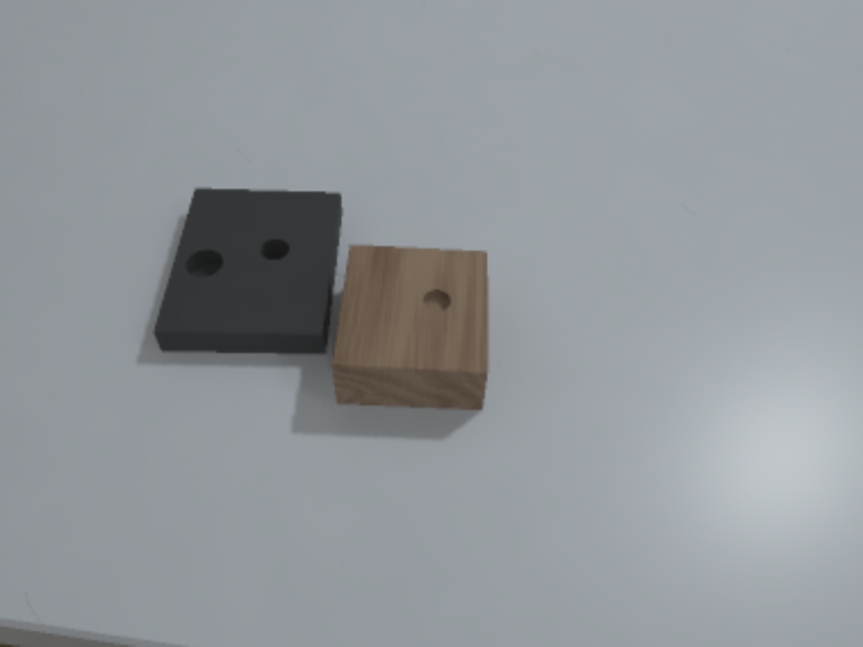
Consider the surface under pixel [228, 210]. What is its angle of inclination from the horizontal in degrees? 0
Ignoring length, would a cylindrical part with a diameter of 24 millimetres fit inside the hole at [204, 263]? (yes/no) No
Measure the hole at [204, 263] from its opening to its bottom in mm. 10
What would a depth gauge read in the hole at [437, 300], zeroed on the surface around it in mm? 5
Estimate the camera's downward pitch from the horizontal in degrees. 53
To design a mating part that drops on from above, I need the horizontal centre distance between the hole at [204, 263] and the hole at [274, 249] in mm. 31
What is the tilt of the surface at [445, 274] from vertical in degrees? 90
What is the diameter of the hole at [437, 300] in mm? 12
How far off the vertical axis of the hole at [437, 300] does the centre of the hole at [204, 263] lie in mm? 107
